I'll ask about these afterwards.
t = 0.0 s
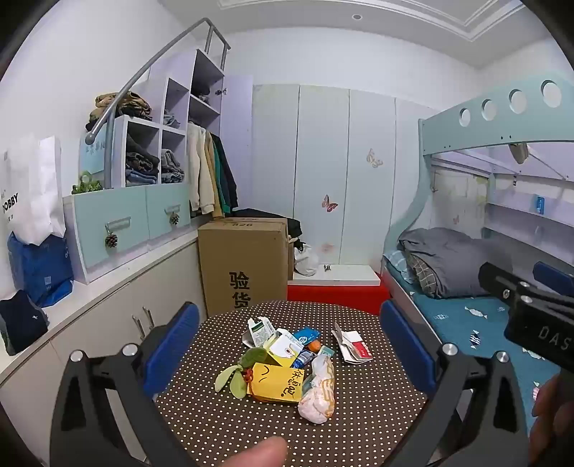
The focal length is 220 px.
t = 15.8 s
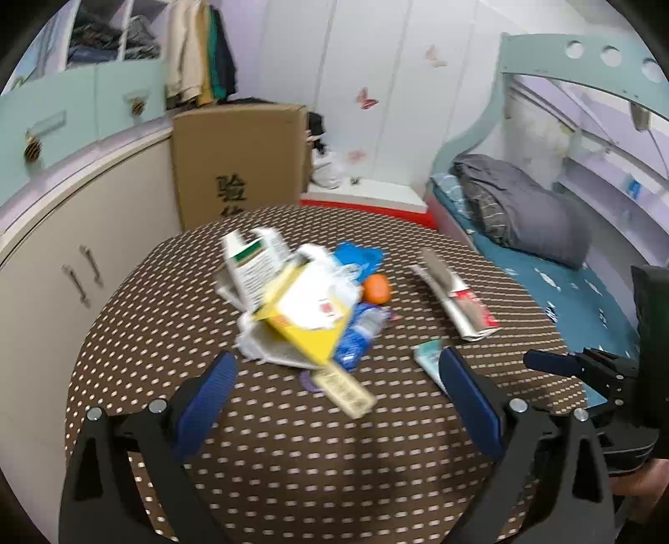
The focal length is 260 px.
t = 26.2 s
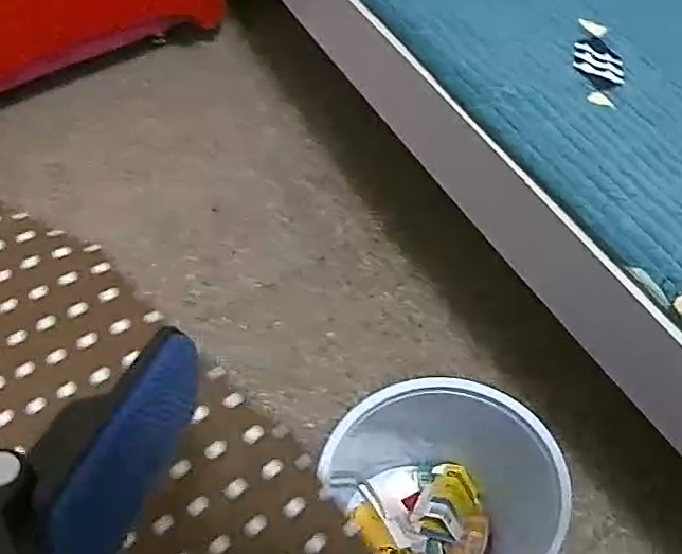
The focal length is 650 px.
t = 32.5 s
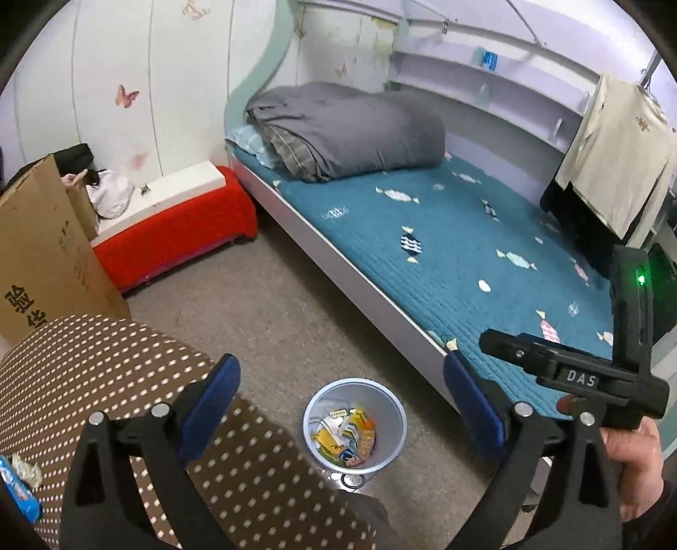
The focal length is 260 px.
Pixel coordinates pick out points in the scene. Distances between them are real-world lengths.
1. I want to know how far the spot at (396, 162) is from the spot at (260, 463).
around 1154 millimeters
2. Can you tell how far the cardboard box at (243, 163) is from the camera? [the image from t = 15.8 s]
around 727 millimeters
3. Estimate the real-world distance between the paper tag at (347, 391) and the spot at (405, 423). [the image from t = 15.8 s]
around 51 millimeters
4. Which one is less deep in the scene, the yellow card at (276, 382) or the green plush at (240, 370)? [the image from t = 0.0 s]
the yellow card
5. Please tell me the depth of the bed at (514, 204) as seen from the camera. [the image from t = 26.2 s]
around 667 millimeters
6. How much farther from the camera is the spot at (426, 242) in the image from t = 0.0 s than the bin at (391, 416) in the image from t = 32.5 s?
764 millimeters
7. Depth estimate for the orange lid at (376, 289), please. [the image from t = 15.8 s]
around 243 millimeters
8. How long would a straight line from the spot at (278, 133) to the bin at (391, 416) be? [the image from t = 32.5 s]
around 1026 millimeters
